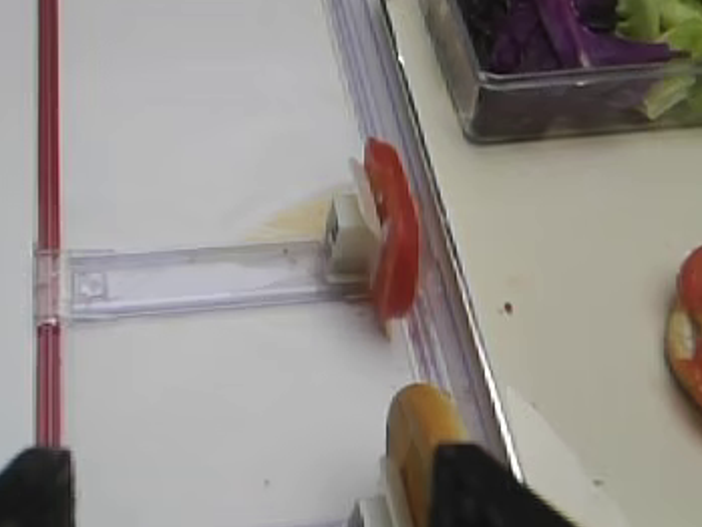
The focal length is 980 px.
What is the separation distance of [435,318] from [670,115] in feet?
0.585

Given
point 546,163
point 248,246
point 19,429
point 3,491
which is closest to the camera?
point 3,491

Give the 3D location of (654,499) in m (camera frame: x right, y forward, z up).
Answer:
(0.122, 0.416, -0.096)

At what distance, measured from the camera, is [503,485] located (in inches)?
4.11

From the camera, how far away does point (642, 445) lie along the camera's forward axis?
1.407ft

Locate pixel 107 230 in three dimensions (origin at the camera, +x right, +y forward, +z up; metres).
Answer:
(-0.117, 0.464, 0.016)

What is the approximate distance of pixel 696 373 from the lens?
1.431ft

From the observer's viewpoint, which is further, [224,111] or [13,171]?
[224,111]

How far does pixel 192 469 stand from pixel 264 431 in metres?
0.035

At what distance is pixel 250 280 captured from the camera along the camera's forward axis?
45.7 cm

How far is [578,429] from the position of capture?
16.93 inches

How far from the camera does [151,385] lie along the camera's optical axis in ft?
1.376

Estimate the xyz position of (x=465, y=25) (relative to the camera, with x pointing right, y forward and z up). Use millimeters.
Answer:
(56, 502, 118)

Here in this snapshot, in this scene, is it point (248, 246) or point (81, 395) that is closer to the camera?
point (81, 395)

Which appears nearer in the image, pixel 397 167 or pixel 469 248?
pixel 397 167

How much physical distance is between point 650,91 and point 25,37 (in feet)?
1.085

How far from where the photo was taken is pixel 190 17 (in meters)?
0.556

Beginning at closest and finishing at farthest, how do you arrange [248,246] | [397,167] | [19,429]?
[19,429] < [397,167] < [248,246]

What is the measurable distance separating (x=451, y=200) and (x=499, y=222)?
0.085ft

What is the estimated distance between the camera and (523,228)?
491mm

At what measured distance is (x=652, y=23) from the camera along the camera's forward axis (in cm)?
53.7

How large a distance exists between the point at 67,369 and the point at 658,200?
0.299 metres

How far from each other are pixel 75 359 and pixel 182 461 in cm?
6.9
